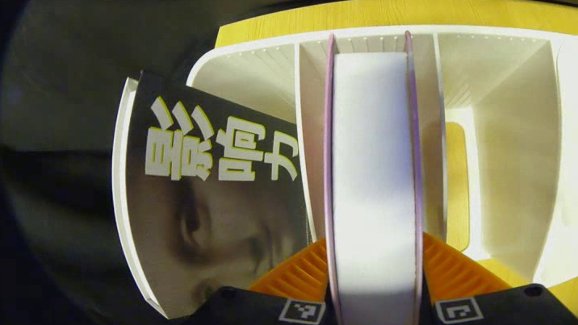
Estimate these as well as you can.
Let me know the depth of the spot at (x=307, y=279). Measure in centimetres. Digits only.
10.3
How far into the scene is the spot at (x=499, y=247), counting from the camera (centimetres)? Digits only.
20.0
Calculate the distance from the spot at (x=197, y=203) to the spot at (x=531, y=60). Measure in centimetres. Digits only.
24.8
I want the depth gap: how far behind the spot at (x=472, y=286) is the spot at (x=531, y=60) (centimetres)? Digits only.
3.7
